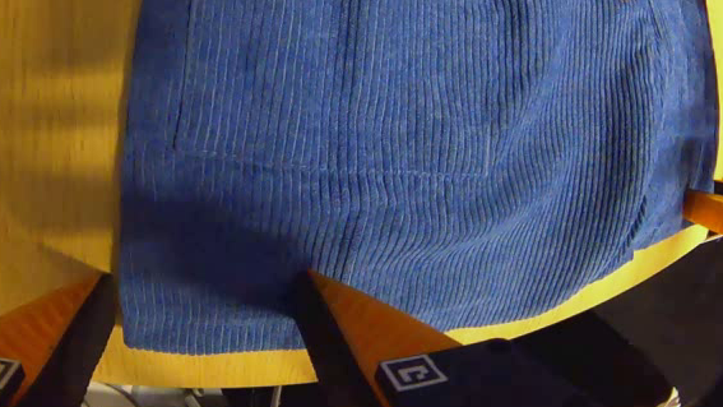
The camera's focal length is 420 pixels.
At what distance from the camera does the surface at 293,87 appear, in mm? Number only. 128
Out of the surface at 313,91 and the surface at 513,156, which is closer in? surface at 313,91
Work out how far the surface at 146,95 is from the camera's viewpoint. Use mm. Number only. 114
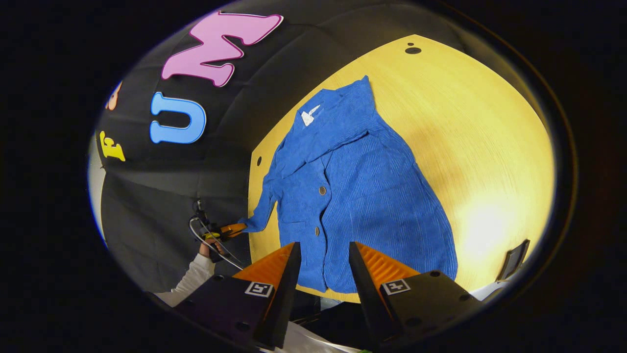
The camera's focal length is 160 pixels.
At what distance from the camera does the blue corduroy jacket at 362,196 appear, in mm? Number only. 287
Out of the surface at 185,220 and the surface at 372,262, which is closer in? surface at 372,262
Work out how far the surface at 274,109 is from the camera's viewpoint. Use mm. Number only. 626
